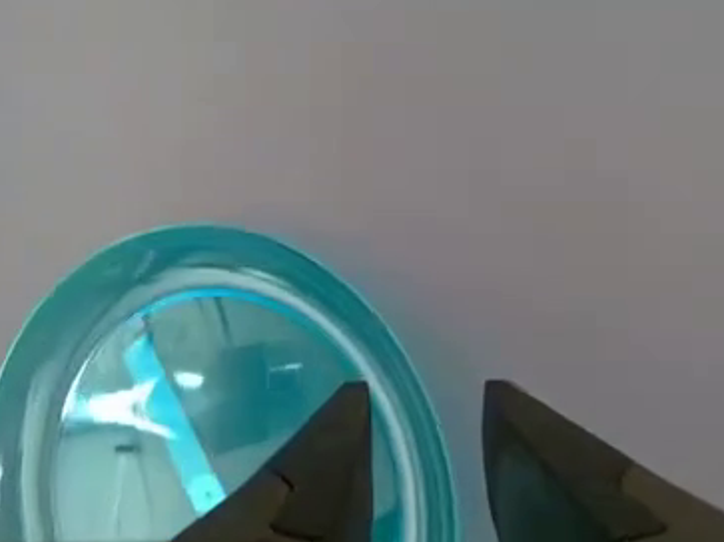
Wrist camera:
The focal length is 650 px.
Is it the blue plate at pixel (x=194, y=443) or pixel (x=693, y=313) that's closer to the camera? Pixel (x=693, y=313) is nearer the lens.
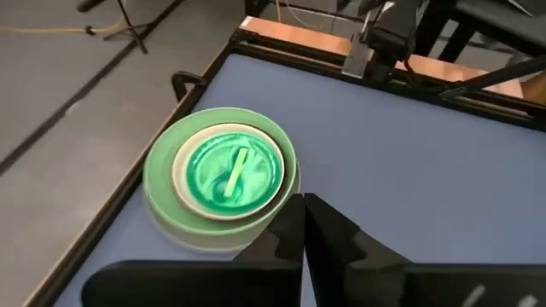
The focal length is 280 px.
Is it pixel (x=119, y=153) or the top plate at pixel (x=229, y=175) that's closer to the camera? The top plate at pixel (x=229, y=175) is nearer the lens.
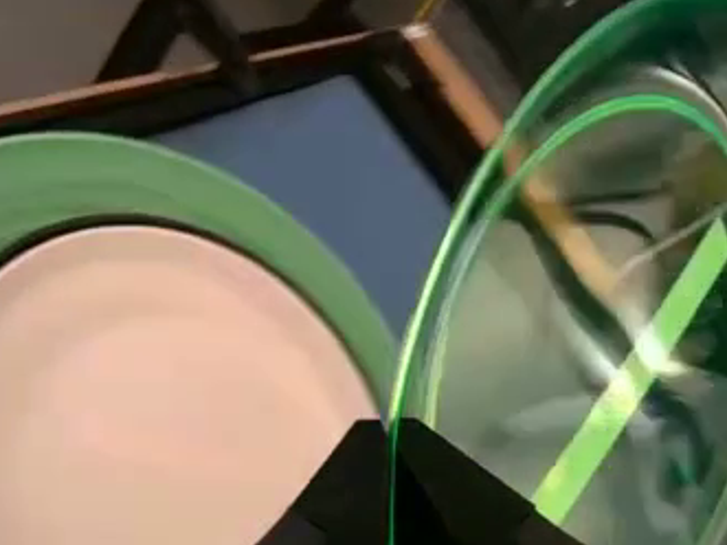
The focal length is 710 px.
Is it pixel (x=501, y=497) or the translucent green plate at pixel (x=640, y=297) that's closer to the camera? Pixel (x=501, y=497) is nearer the lens.
